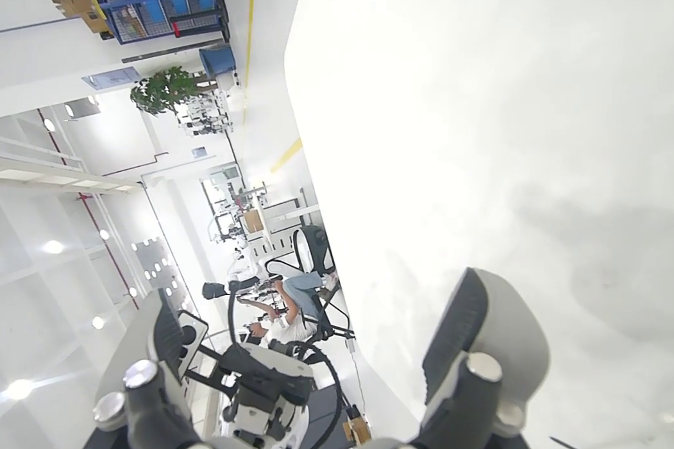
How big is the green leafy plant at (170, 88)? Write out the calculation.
Real size ≈ 110.5 cm
Opposite edges: (136, 104), (193, 78)
Size in pixels = √((193 − 136)² + (104 − 78)²) = 63 px
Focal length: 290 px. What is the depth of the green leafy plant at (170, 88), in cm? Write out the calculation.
Distance = focal length × real size ÷ size in pixels = 290 × 110.5 ÷ 63 = 508.7 cm
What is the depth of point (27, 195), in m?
4.865
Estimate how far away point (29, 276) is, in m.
4.350
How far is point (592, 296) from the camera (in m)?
0.139
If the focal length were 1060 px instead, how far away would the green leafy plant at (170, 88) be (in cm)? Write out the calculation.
Distance = focal length × real size ÷ size in pixels = 1060 × 110.5 ÷ 63 = 1859.2 cm
